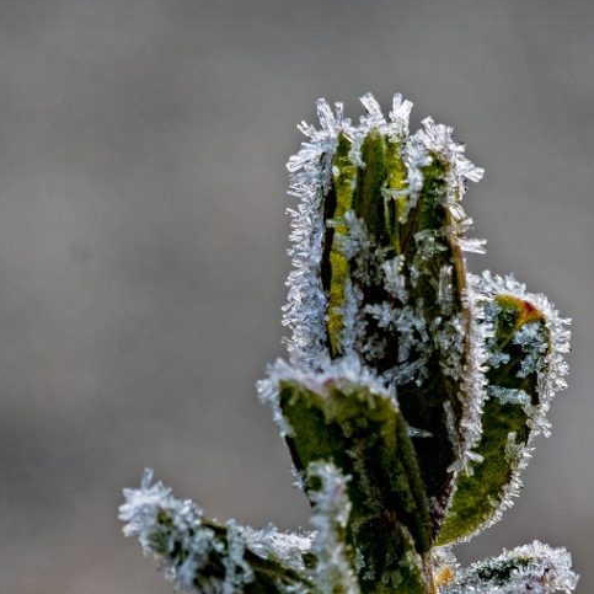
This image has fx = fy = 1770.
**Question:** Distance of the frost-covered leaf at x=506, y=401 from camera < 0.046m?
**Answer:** no

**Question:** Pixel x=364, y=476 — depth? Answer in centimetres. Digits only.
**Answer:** 7.7

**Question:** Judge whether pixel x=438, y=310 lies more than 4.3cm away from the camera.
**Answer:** yes

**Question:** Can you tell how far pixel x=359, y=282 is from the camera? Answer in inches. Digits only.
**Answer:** 3.1

